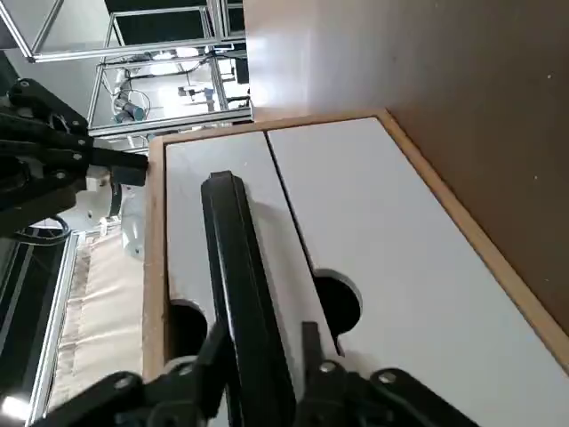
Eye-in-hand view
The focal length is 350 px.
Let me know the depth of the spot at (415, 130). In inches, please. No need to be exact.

The spot at (415, 130) sits about 11 inches away.

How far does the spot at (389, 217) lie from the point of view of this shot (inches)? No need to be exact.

Estimated at 9 inches.

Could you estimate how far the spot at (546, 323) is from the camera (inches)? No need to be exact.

I'd estimate 7 inches.

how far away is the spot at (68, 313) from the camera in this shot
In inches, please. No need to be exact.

58 inches from the camera.

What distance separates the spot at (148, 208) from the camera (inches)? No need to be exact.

Roughly 9 inches.

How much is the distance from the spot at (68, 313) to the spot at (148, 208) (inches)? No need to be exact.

Roughly 61 inches.

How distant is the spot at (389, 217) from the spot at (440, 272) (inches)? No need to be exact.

I get 2 inches.

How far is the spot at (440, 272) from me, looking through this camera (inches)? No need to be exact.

Somewhere near 8 inches.

